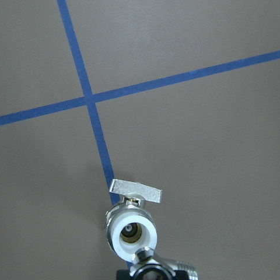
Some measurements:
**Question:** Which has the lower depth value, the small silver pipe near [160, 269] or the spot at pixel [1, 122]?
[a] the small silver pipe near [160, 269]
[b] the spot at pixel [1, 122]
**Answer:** a

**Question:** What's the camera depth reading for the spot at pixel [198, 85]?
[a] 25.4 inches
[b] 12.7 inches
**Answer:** b

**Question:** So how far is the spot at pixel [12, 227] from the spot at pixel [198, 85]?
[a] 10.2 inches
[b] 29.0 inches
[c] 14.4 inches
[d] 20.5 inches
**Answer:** a

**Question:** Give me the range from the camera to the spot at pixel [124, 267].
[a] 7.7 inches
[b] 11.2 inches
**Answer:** b

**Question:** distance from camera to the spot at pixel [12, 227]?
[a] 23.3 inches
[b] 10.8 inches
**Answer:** b

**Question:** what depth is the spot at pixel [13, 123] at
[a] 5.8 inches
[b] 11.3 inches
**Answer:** b

